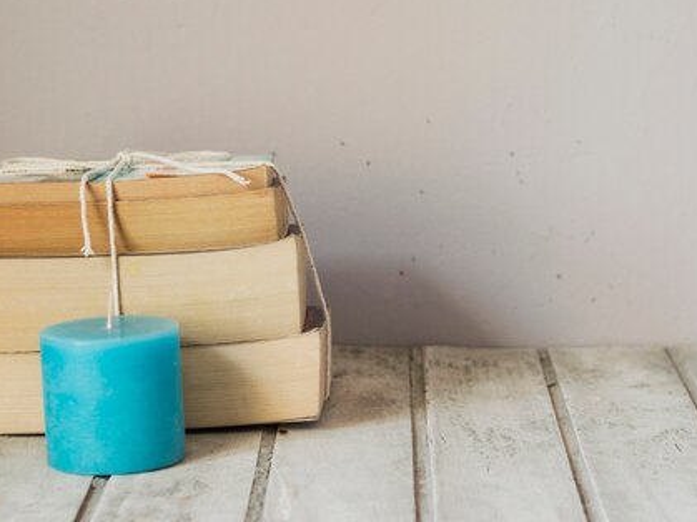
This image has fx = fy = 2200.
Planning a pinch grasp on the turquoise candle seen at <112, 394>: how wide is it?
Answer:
~2.6 inches.
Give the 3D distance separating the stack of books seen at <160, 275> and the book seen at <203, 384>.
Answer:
~2.4 inches.
